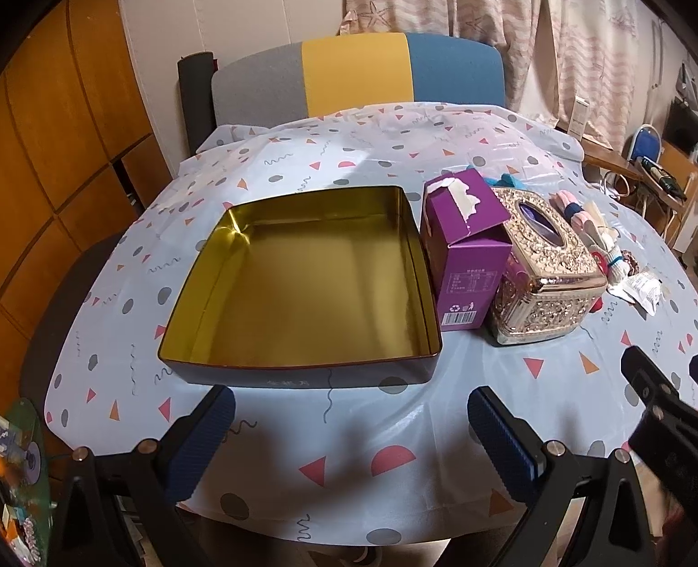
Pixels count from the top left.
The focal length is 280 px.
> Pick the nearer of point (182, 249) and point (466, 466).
point (466, 466)
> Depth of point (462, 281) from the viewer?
about 22.4 centimetres
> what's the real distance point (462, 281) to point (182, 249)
about 45.1 centimetres
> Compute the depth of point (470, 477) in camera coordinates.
about 17.5 centimetres
